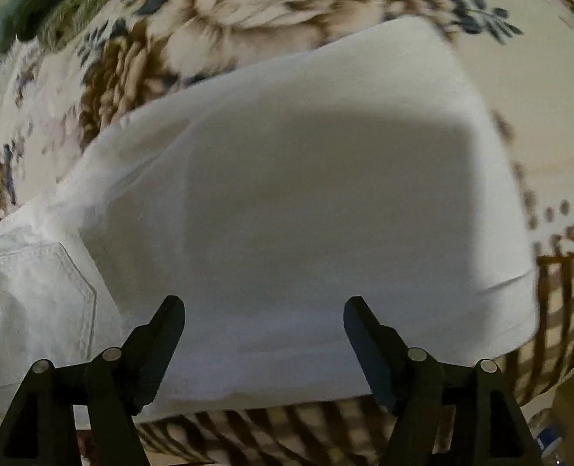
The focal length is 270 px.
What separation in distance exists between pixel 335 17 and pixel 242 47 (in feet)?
0.233

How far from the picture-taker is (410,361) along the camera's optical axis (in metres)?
0.070

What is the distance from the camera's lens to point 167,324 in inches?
3.40

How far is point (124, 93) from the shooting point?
0.621 feet

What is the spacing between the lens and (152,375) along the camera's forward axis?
7.0 cm

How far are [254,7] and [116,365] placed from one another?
0.236m

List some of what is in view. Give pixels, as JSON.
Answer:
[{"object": "pants", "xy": [287, 204]}, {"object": "back pocket", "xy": [34, 283]}]

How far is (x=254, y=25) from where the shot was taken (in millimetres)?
152

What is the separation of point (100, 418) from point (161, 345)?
0.129 ft

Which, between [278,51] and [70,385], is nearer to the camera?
[70,385]

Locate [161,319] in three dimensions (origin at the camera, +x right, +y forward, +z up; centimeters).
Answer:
(-4.5, 8.6, -3.2)

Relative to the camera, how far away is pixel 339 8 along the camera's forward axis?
5.30 inches

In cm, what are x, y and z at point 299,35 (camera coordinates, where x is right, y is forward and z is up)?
(1.2, 14.4, 13.3)

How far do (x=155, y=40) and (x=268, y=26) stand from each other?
0.386 ft

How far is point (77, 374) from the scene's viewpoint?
2.21 inches

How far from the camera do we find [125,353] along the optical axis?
0.221ft

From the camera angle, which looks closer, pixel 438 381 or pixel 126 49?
pixel 438 381

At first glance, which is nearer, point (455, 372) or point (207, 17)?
point (455, 372)
